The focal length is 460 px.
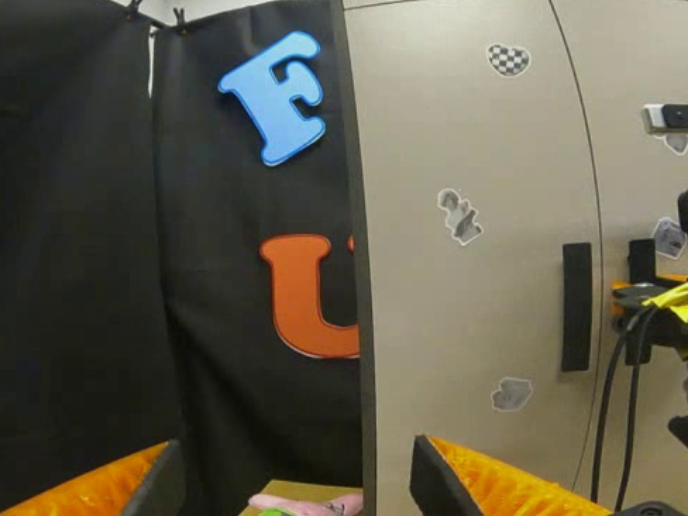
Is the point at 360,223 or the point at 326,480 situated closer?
the point at 360,223

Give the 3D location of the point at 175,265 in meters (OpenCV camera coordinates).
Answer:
(-0.390, 0.021, 0.996)

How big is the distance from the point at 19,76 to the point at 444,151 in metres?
0.772

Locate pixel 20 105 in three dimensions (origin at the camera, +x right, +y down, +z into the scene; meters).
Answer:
(-0.593, -0.326, 0.633)

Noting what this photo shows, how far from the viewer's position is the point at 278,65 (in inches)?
37.63

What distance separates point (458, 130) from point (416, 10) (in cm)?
17.3

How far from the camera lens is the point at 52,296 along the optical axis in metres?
0.707

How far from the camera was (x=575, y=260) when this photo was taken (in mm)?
402

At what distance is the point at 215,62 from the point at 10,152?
22.27 inches

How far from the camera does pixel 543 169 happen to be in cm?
42.6

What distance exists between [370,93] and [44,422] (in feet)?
2.700

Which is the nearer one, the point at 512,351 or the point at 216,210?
the point at 512,351

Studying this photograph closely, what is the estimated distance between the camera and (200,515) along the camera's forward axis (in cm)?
96.2

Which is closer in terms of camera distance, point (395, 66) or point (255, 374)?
point (395, 66)

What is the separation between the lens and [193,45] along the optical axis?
3.249 feet

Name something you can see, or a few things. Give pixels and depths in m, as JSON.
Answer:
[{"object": "beige double-door shoe cabinet", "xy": [465, 160], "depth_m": 0.442}]

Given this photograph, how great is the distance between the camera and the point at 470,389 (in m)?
0.460

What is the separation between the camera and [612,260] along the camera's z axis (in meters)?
0.416
